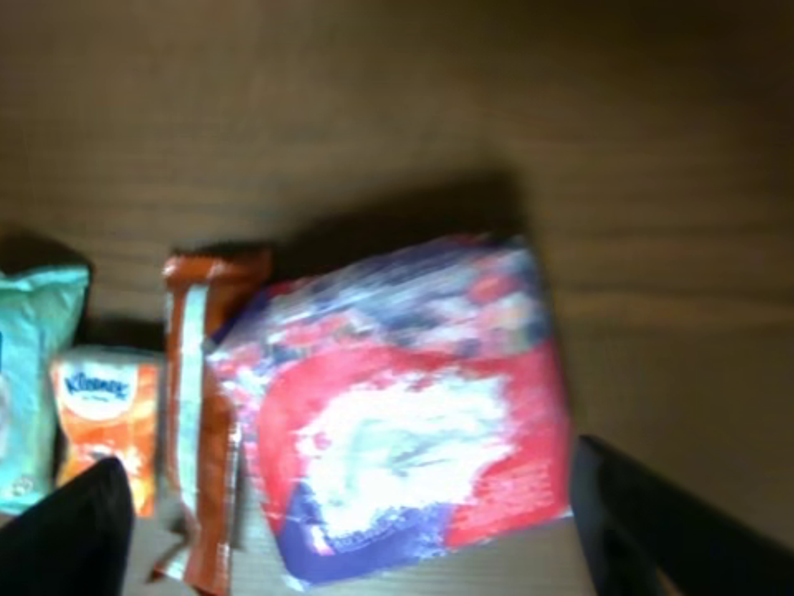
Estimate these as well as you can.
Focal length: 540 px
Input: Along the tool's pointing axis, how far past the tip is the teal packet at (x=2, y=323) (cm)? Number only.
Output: 12.7
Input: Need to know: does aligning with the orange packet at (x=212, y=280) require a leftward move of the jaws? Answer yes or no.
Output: Yes
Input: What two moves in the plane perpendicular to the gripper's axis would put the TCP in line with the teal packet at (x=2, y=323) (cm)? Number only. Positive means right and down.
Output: (-14.1, 3.3)
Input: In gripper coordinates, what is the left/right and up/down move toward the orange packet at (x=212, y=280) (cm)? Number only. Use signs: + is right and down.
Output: (-5.5, 2.2)
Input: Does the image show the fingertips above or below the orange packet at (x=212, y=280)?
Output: Below
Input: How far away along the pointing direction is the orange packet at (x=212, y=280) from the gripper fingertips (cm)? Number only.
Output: 14.8
